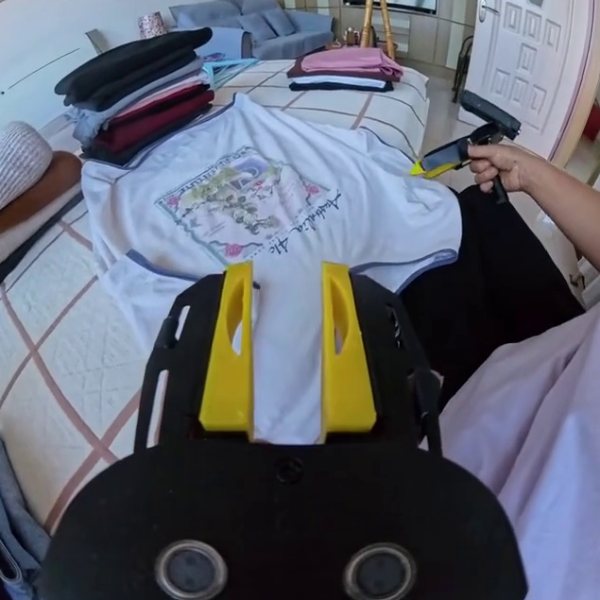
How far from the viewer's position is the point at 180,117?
0.546 meters

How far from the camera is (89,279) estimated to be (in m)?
0.327

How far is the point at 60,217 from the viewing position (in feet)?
1.354

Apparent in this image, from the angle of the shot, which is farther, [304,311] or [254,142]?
[254,142]

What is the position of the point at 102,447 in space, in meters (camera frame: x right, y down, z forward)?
(-0.200, 0.162, 0.209)

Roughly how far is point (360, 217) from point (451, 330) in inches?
7.90

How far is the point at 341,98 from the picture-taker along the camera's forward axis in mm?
608

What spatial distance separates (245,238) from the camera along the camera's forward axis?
1.119ft

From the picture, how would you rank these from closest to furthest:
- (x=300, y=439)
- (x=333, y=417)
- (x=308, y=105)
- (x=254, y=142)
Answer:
(x=333, y=417), (x=300, y=439), (x=254, y=142), (x=308, y=105)

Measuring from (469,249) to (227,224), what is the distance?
37.5 cm

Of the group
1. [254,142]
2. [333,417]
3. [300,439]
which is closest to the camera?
[333,417]

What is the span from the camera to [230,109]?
23.59 inches

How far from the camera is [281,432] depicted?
0.247 meters

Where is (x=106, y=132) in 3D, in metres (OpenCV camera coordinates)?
(-0.442, -0.373, 0.426)

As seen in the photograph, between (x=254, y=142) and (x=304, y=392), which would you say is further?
(x=254, y=142)

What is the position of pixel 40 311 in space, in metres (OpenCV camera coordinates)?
(-0.412, 0.033, 0.299)

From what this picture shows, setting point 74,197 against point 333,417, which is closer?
point 333,417

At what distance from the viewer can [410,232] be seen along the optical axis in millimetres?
375

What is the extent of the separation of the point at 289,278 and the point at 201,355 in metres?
0.244

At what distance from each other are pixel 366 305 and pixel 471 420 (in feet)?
0.671

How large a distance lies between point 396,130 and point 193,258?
534mm

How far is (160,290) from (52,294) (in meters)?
0.235

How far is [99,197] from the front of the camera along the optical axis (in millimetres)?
399
